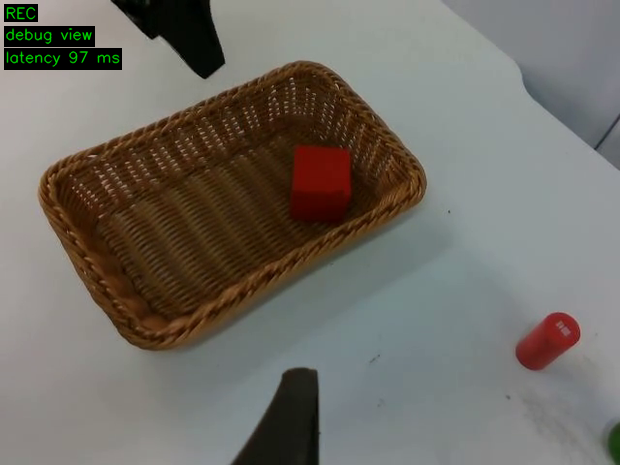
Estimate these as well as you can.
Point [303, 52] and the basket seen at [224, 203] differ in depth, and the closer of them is the basket seen at [224, 203].
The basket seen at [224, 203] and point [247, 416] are 19 cm apart.
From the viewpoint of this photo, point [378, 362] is 49 cm away.
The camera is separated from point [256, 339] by 50 cm.
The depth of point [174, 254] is 52 cm.
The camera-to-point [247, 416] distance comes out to 46 cm.
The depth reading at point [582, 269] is 56 cm.
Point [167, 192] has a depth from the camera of 55 cm.
